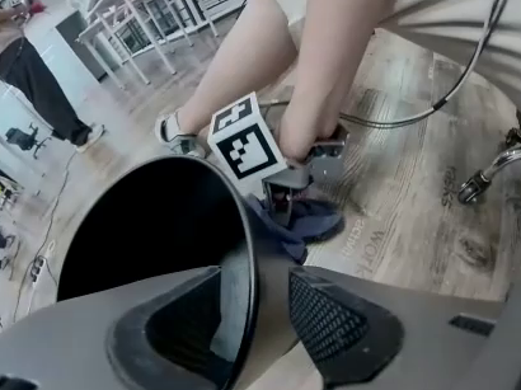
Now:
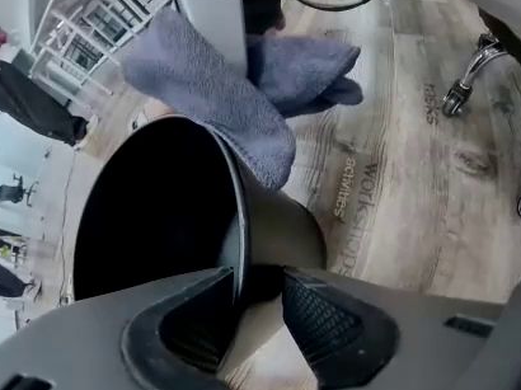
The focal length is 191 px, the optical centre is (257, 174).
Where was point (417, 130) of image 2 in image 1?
[430, 209]
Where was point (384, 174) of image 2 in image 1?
[388, 244]
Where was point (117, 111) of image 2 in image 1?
[150, 100]
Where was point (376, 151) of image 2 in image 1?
[387, 220]
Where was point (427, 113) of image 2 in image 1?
[443, 195]
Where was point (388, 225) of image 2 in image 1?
hidden
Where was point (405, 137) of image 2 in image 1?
[417, 214]
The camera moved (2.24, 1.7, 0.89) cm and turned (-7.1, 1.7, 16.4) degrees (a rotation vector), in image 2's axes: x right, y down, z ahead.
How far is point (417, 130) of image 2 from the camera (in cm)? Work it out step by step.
Match in image 1: (430, 209)
Lens distortion: too large to triangulate
Estimated depth ≈ 27.2 cm
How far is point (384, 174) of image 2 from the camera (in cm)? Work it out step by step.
Match in image 1: (388, 244)
Lens distortion: too large to triangulate
Estimated depth ≈ 27.8 cm
